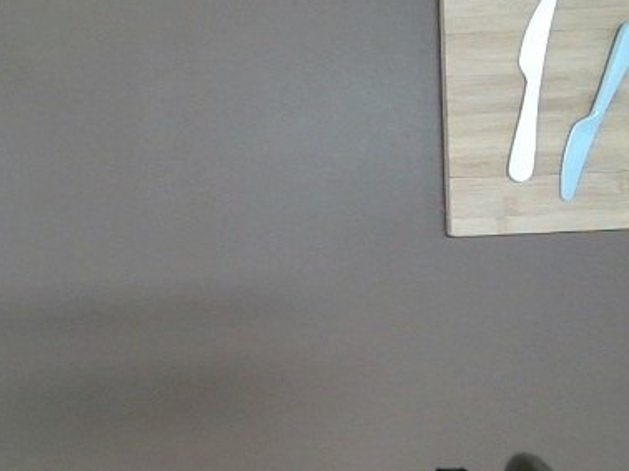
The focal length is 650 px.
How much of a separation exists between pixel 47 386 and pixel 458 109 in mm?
476

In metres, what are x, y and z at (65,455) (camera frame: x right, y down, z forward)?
(-0.246, 0.218, 0.621)

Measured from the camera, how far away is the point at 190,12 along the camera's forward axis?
60.1 cm

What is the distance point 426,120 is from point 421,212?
8.6cm

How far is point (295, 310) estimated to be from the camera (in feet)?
2.04

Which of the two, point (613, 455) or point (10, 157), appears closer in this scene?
point (10, 157)

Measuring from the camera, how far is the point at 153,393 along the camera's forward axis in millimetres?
621

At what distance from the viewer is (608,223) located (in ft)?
2.02

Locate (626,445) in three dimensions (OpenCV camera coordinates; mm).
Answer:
(307, 207, 641)

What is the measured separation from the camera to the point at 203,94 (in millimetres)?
606

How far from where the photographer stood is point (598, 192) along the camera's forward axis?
61.3 centimetres

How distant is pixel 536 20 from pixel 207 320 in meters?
0.41

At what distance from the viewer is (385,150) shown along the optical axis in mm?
615

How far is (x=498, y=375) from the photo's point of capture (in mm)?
632

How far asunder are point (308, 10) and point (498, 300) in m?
0.33

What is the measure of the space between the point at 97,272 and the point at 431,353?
333 mm

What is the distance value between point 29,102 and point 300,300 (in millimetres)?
320

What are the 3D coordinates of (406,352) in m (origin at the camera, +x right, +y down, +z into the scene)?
(0.089, 0.113, 0.628)

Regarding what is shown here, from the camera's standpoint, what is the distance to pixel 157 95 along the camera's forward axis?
1.984ft
